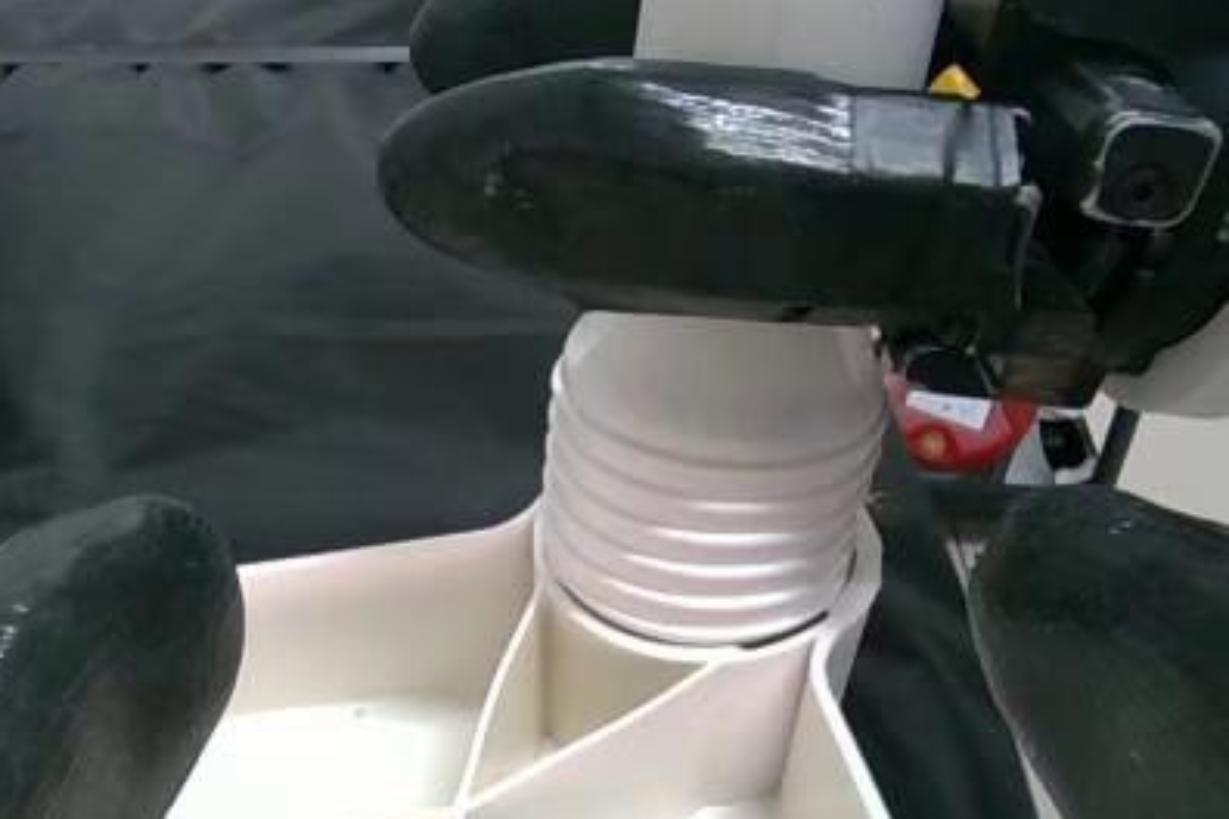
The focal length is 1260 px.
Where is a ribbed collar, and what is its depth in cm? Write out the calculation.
Location: (706, 504)
Edge pixels: (545, 469), (870, 494)
Apparent span = √((870 − 545)² + (494 − 469)²) = 326 px
Real span ≈ 4.9 cm
Distance = focal length × real span / apparent span = 1260 × 4.9 / 326 = 18.9 cm
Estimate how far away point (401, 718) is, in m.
0.217
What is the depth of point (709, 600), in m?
0.188
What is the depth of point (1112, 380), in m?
0.164
